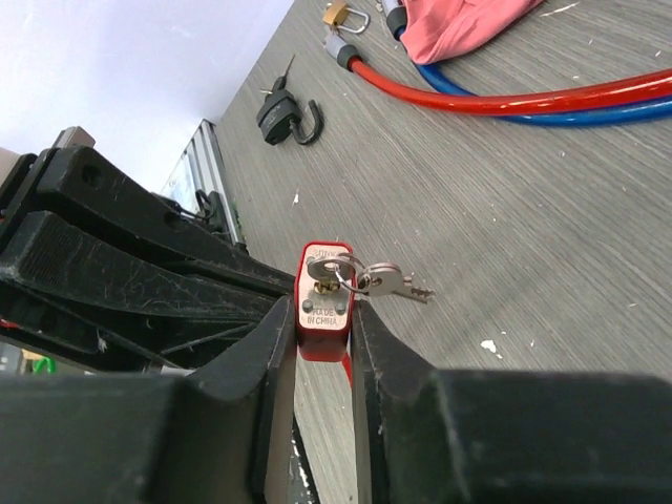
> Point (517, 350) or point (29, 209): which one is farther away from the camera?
point (517, 350)
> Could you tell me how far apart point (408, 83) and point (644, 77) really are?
20.1 cm
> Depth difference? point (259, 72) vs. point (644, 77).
42.1 cm
